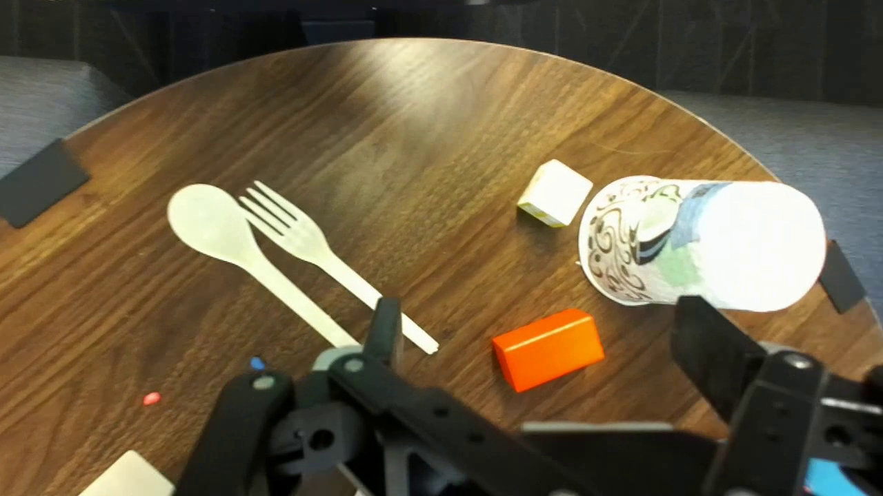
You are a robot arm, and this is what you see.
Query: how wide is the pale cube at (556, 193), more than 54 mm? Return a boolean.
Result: False
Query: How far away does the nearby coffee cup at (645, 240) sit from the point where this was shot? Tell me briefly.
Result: About 275 mm from the camera.
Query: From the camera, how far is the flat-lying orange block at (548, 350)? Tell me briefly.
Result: I'd estimate 308 mm.
